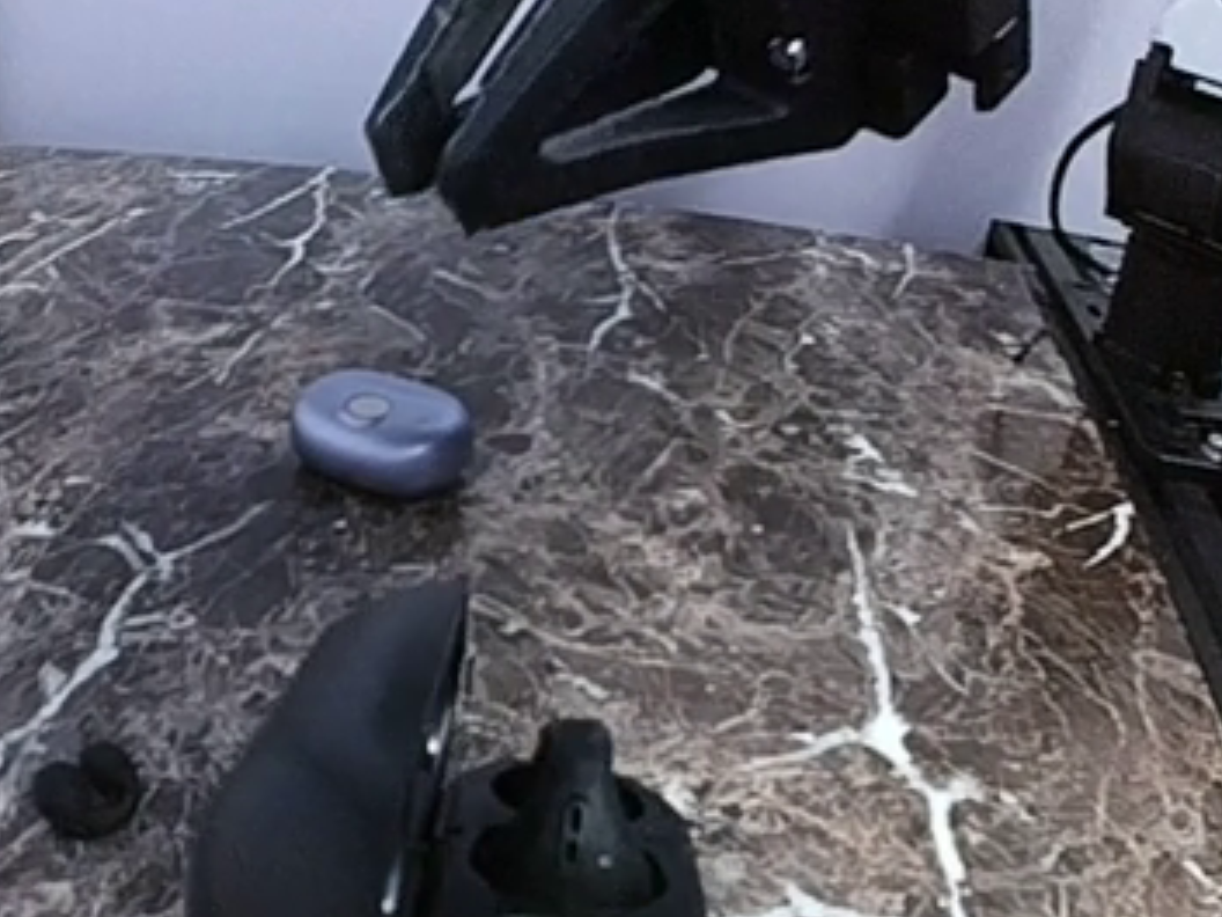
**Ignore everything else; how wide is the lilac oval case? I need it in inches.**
About 2.4 inches.

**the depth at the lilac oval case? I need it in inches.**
About 15.2 inches.

